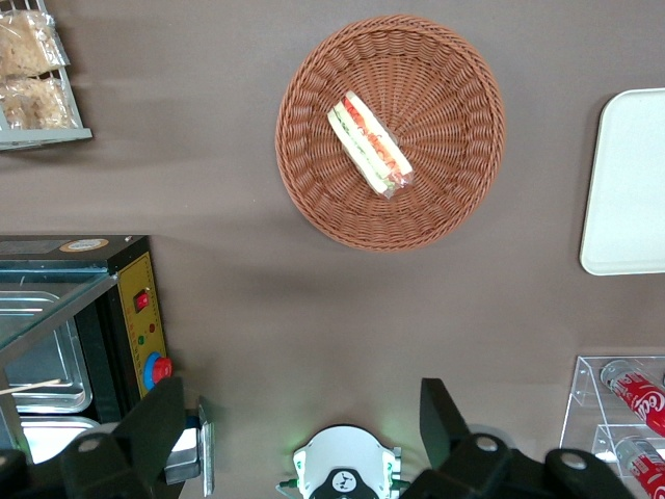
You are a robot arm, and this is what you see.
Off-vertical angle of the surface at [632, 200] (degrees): 89°
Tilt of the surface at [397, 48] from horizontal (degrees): 59°
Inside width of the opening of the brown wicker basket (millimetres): 273 millimetres
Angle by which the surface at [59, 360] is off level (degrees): 6°
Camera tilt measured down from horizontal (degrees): 71°
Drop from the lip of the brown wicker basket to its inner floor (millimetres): 44 millimetres
